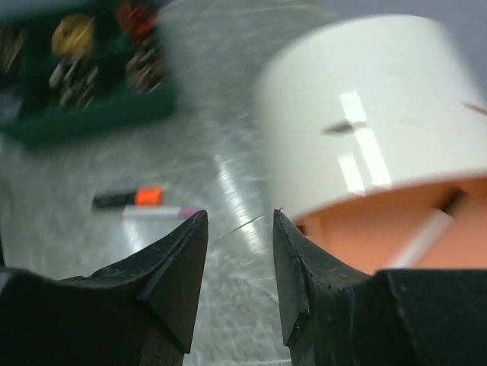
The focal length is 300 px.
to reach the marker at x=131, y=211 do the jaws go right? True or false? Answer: false
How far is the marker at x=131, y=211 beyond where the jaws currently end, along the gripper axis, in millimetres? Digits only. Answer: 179
